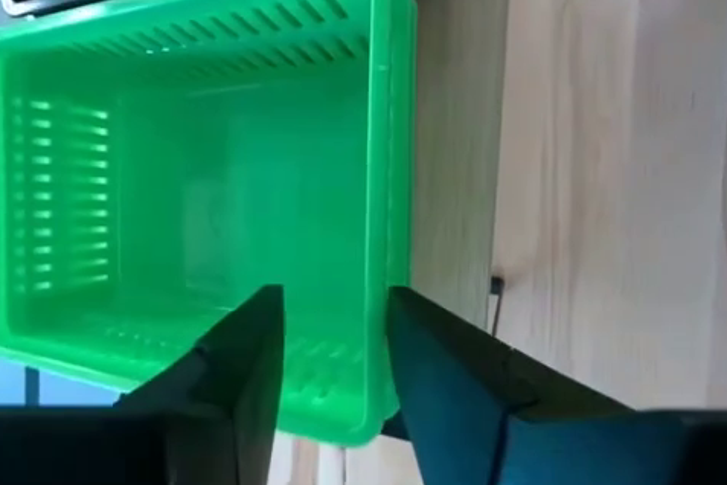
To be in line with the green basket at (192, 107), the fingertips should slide 2.2 inches left.
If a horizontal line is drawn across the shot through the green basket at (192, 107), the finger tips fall below it.
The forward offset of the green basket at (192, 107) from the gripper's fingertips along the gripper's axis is 4.8 inches.
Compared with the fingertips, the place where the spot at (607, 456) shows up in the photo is lower.
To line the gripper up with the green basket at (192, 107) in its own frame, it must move 1.2 inches up.
